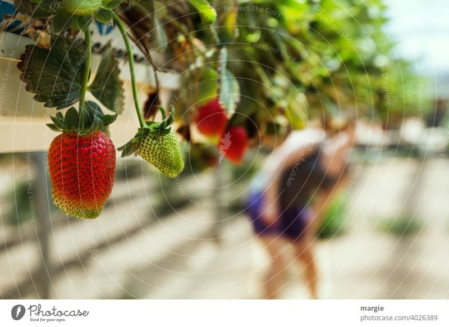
The depth of the small red strawberry @ (x=82, y=163) is 12 inches.
The camera sees the plant stem @ (x=131, y=67) at a depth of 12 inches.
Between pixel (x=145, y=5) and pixel (x=100, y=1), the nearer to the camera turns out to be pixel (x=100, y=1).
